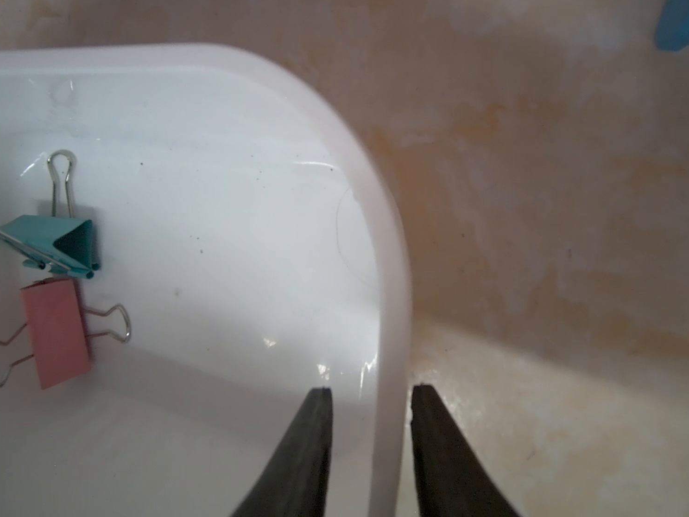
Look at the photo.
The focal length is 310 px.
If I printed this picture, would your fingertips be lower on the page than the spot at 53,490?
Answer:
no
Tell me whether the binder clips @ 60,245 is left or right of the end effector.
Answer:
left
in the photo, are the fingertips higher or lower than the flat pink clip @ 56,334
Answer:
lower
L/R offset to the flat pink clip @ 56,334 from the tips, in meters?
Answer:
left: 0.171 meters
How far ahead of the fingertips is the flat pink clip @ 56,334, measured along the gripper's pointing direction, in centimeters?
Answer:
6.7 centimeters
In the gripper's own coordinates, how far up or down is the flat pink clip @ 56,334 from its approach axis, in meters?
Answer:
down: 0.034 meters
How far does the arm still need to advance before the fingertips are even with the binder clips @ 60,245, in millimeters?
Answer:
79 millimeters
